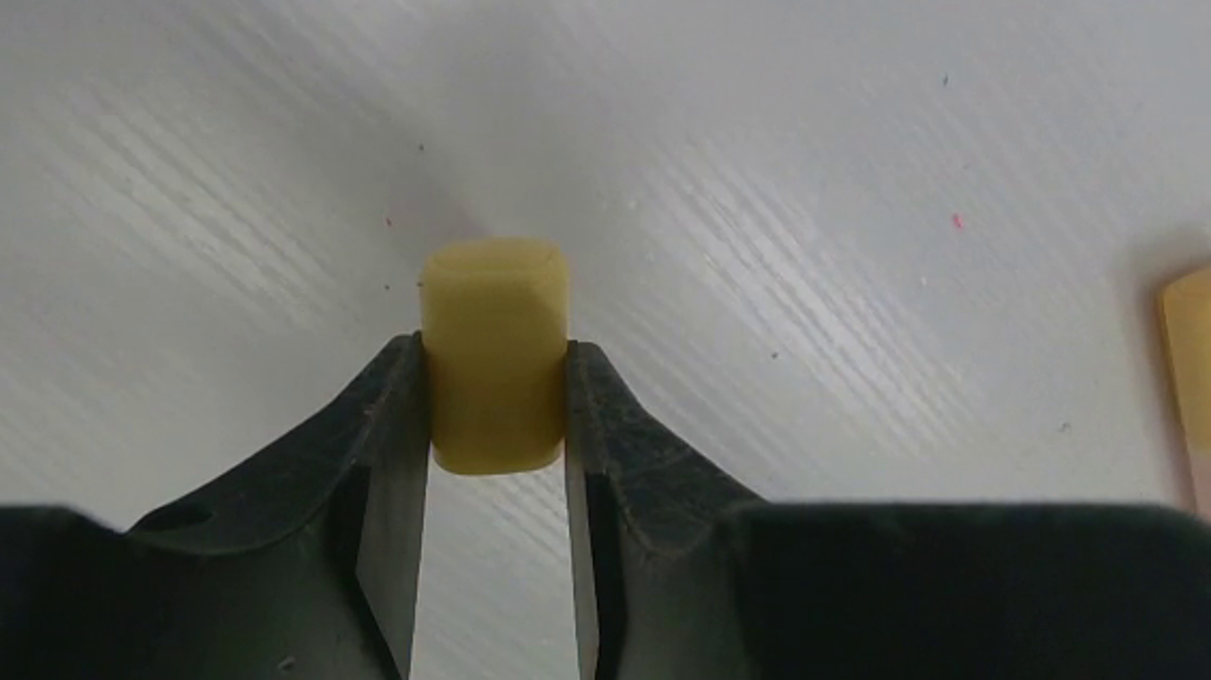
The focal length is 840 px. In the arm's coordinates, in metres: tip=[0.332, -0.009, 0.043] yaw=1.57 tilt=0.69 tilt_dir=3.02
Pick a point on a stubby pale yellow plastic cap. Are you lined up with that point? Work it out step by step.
Stubby pale yellow plastic cap: at (495, 323)
Where the gripper would land, going straight down: (499, 355)
Gap right in the picture ≈ -0.002 m
Gap up in the picture ≈ 0.010 m
Picture right, in the arm's axes = (cos(yaw), sin(yaw)) = (cos(1.57), sin(1.57)) = (0.001, 1.000)
Picture up, in the arm's axes = (-sin(yaw), cos(yaw)) = (-1.000, 0.001)
Move = gap right × picture right + gap up × picture up = -0.002 × (0.001, 1.000) + 0.010 × (-1.000, 0.001) = (-0.010, -0.002) m
Goal = tip + move = (0.332, -0.009) + (-0.010, -0.002) = (0.322, -0.011) m
Distance to move = √((-0.010)² + (-0.002)²) = 0.010 m
Lined up (within 0.02 m)? 0.010 < 0.02, so yes
